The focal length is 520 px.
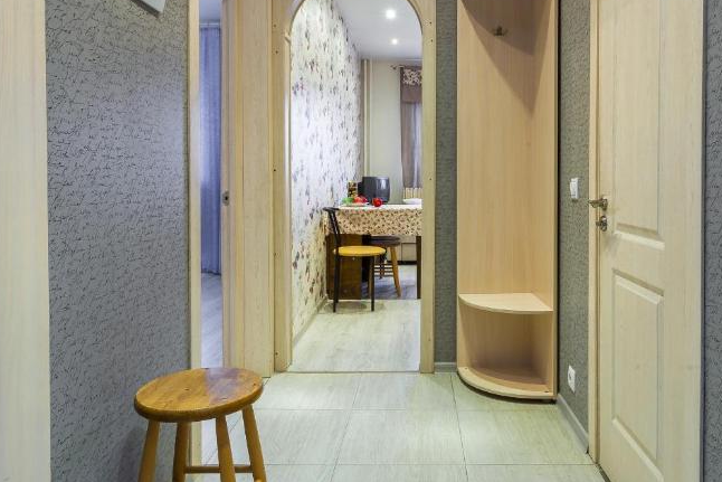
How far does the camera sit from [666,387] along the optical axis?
1414mm

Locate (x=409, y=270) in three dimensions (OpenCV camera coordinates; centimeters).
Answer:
(63, 34, 660)

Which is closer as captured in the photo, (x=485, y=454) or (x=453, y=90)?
(x=485, y=454)

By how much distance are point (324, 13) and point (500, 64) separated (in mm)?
2532

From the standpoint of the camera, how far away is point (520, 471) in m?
2.03

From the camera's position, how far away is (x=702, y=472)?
125 cm

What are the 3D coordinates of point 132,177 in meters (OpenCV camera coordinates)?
(-0.63, -0.19, 1.55)

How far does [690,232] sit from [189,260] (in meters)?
1.59

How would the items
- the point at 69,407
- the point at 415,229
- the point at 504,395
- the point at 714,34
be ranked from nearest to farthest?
1. the point at 714,34
2. the point at 69,407
3. the point at 504,395
4. the point at 415,229

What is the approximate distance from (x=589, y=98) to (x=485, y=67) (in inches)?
34.4

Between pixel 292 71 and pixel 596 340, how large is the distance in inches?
98.2

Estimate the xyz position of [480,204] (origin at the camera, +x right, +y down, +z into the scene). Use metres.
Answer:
(0.65, -0.20, 2.78)

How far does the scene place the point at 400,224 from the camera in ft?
15.7

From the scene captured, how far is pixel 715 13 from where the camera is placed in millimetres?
1077

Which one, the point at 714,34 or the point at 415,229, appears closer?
the point at 714,34

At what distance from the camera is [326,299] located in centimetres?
487

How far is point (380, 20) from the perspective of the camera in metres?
5.71

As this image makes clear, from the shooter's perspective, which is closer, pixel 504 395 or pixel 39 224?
pixel 39 224

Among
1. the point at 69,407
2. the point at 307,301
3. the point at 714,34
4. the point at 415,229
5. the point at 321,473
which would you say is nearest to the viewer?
the point at 714,34

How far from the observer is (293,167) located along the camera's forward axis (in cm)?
360

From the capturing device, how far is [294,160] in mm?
3687

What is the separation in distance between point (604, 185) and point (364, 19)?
15.0ft

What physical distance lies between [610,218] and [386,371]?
1703mm
